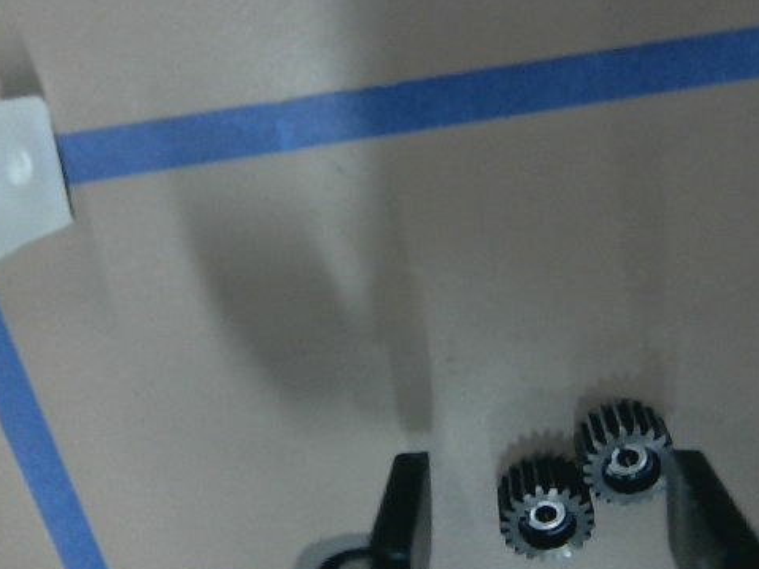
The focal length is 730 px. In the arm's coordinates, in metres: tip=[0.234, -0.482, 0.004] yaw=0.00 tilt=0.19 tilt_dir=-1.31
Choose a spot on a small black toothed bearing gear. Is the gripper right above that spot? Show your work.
Small black toothed bearing gear: at (544, 503)
Going straight down, the gripper lands at: (545, 479)
Error right in the image ≈ -0.001 m
Error up in the image ≈ -0.006 m
Image right, in the arm's axes = (cos(yaw), sin(yaw)) = (cos(0.00), sin(0.00)) = (1.000, 0.000)
Image up, in the arm's axes = (-sin(yaw), cos(yaw)) = (0.000, 1.000)
Move = error right * image right + error up * image up = -0.001 * (1.000, 0.000) + (-0.006) * (0.000, 1.000) = (-0.001, -0.006) m
Target = tip + move = (0.234, -0.482) + (-0.001, -0.006) = (0.233, -0.488) m
Distance to move = sqrt((-0.001)^2 + (-0.006)^2) = 0.006 m
Lined up (within 0.02 m)? 0.006 < 0.02, so yes
